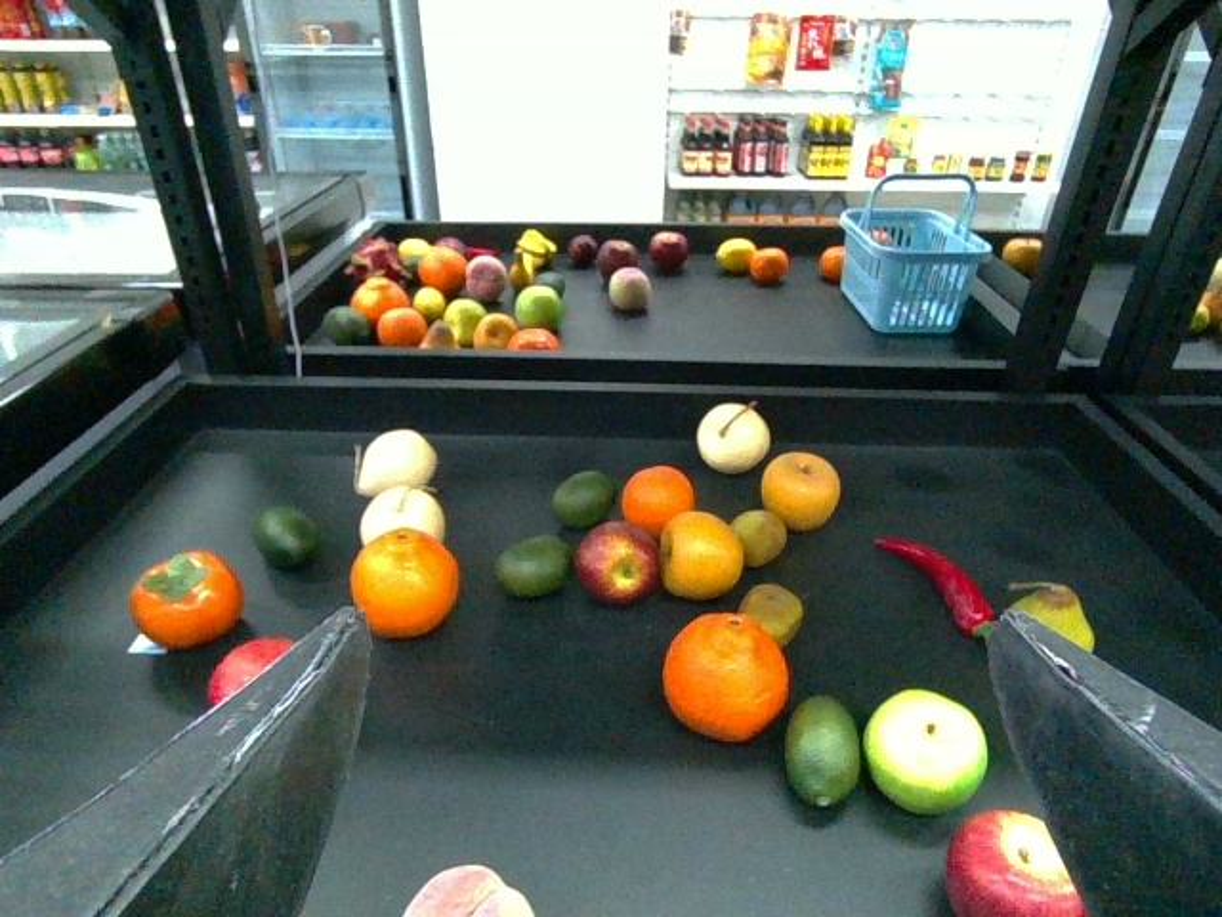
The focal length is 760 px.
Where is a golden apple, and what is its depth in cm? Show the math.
Position in the image: (800, 491)
Edges: (769, 462), (831, 515)
Size in the image = √((831 - 769)² + (515 - 462)²) = 82 px
True size ≈ 8.8 cm
Depth = focal length × true size / size in the image = 760 × 8.8 / 82 = 81.6 cm
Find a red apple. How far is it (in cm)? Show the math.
Position in the image: (617, 562)
Edges: (575, 563), (657, 563)
Size in the image = 657 - 575 = 82 px
True size ≈ 7.6 cm
Depth = focal length × true size / size in the image = 760 × 7.6 / 82 = 70.4 cm
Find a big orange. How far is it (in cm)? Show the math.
Position in the image: (726, 675)
Edges: (679, 632), (770, 722)
Size in the image = √((770 - 679)² + (722 - 632)²) = 128 px
True size ≈ 9.5 cm
Depth = focal length × true size / size in the image = 760 × 9.5 / 128 = 56.4 cm
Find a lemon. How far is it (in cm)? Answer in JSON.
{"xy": [703, 554], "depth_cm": 70.1}
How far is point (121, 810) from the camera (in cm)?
6.4
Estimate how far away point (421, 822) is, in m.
0.533
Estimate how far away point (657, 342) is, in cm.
125.5
